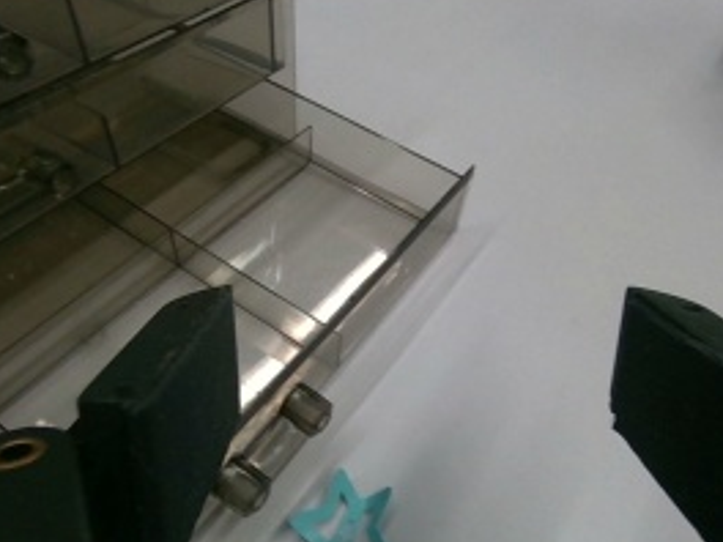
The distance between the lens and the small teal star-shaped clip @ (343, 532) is 148 mm.
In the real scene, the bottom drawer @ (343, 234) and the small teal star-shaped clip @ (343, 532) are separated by 107 mm, point to point.
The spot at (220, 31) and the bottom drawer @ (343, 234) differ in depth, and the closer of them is the spot at (220, 31).
